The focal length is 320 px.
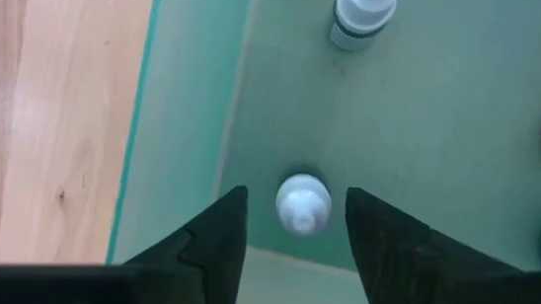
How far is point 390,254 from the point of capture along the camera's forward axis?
7.7 centimetres

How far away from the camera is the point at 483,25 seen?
123 millimetres

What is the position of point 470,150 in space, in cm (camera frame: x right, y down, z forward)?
(7.8, -0.1, 12.6)

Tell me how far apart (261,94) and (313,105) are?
0.072ft

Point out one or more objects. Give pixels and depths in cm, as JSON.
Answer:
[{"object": "white-capped food coloring bottle", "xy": [303, 204], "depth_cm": 11.1}]

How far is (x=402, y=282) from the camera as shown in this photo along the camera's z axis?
0.235 feet

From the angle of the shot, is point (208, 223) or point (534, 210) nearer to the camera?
point (208, 223)

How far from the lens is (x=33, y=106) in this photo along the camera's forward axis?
0.142 meters

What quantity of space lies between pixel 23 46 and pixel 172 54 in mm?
69

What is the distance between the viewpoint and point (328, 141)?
131 millimetres

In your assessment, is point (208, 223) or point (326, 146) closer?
point (208, 223)

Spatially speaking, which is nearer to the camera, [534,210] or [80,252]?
[534,210]

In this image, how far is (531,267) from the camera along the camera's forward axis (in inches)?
5.00

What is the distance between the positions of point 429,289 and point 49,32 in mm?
169

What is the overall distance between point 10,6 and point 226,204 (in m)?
0.139

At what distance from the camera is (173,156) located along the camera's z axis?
0.453 feet

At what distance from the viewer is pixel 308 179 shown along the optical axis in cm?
12.4

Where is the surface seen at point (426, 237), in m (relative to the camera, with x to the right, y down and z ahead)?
(0.034, 0.018, 0.069)
